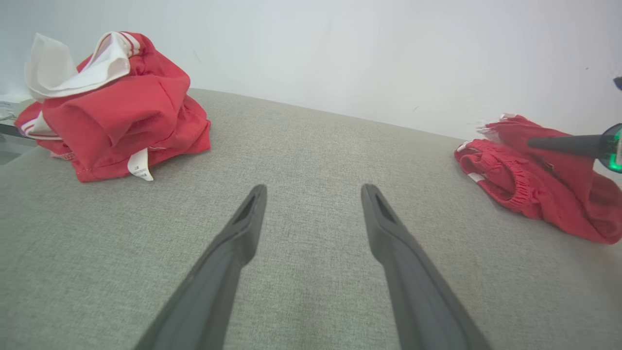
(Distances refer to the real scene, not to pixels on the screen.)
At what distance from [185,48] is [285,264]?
2.049 ft

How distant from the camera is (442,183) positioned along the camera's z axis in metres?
0.296

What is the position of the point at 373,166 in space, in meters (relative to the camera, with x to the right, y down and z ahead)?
(0.079, -0.025, 0.299)

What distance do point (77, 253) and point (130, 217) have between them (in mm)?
43

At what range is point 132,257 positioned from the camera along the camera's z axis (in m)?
0.172

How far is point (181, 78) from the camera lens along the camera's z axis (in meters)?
0.260

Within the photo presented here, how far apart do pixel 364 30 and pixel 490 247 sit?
51.3 cm

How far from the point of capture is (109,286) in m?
0.156

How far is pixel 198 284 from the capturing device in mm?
62

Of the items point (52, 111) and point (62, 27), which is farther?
point (62, 27)

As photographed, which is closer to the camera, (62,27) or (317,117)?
(317,117)

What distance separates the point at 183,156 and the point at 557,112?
34.60 inches

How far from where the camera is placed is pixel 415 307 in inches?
2.37

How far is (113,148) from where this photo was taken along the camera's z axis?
200 millimetres

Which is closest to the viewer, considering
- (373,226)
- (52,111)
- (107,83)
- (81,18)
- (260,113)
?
(373,226)

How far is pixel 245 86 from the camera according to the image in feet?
2.005

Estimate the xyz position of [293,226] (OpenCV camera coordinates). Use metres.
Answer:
(-0.016, 0.037, 0.211)

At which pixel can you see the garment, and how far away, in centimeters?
(534, 190), 25.1 centimeters
